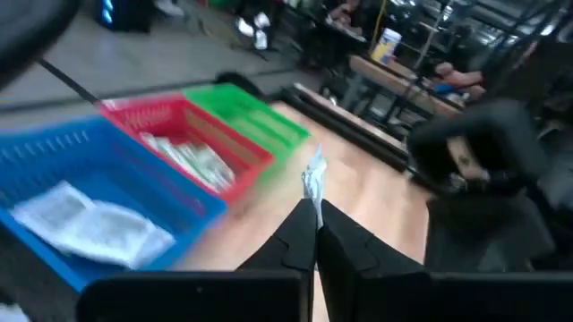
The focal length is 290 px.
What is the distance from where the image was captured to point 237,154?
0.349m

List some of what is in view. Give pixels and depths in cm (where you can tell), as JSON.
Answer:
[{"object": "packet", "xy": [312, 179]}, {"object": "blue bin", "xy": [106, 170], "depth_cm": 27.8}]

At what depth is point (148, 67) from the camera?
102.16 inches

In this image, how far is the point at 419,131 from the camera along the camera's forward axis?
0.169 meters

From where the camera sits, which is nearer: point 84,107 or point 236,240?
point 236,240

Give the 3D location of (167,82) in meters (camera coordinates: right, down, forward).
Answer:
(-1.041, -0.701, 2.495)

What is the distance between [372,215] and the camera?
0.419 m

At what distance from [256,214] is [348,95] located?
1.669 meters

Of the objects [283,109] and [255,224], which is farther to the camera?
[283,109]

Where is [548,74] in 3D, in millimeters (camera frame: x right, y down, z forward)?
(194, -67, 215)

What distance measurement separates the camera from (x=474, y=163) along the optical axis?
15.6 centimetres

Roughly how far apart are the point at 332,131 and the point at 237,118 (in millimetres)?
239

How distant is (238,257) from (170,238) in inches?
2.51

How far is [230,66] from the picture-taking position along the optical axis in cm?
343.6

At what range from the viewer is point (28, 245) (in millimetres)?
154

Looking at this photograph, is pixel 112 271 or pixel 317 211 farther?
pixel 112 271

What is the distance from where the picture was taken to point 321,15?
3.992 meters

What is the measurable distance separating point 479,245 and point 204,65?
3.352 meters
